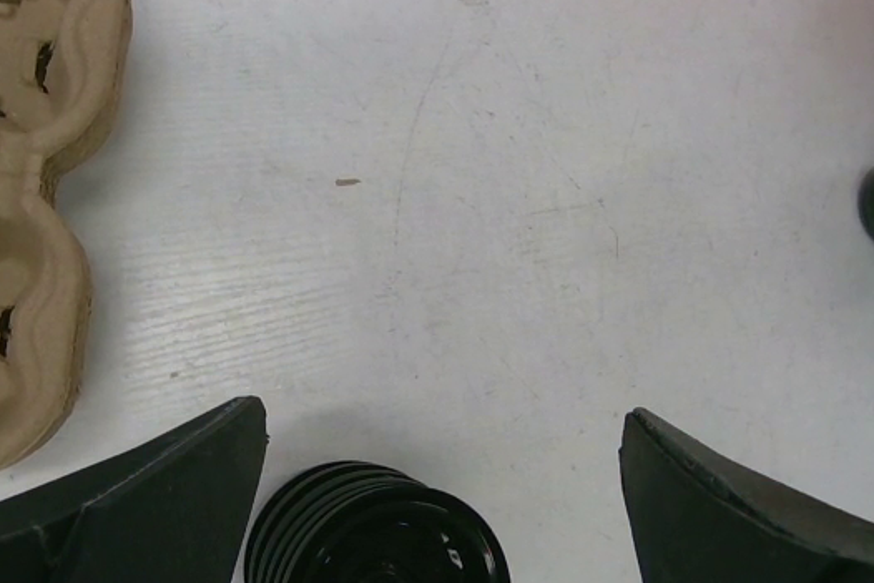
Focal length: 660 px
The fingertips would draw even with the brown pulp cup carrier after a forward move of 183 millimetres.
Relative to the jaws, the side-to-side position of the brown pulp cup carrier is 170 millimetres left.
